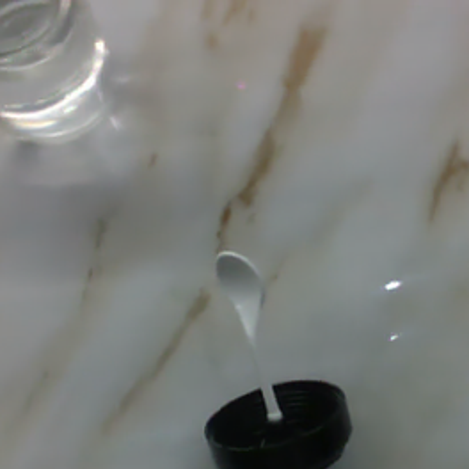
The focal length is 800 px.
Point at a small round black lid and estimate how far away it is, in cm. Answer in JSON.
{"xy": [269, 453], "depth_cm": 33.4}
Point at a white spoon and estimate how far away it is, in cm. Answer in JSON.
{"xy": [240, 283], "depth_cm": 34.2}
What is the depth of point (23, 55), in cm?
32.2
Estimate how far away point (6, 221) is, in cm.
40.5
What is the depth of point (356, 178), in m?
0.412
